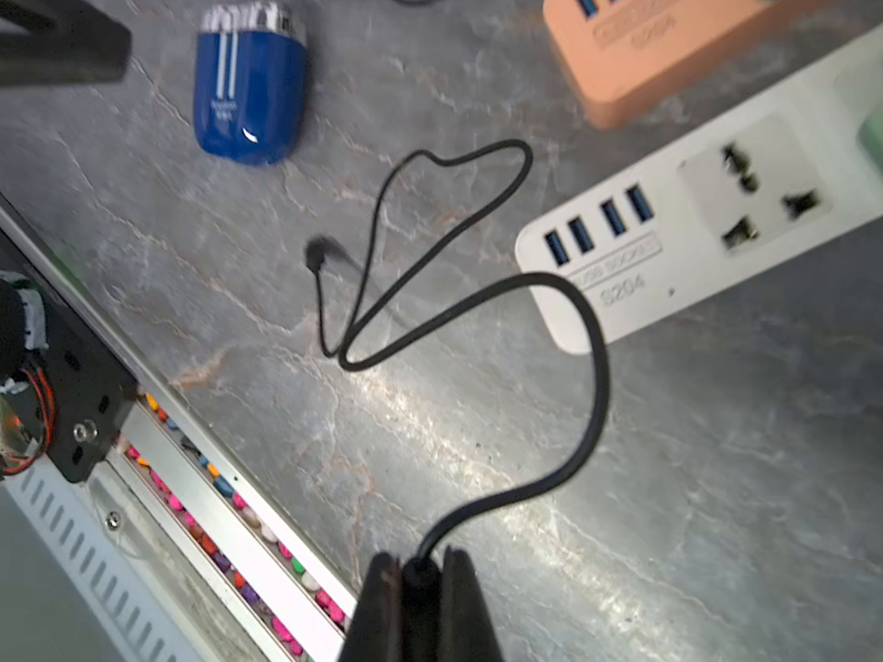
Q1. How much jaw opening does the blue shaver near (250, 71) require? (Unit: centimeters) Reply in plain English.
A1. 5.2 cm

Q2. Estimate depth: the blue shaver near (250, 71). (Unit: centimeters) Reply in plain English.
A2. I'd estimate 25.0 cm.

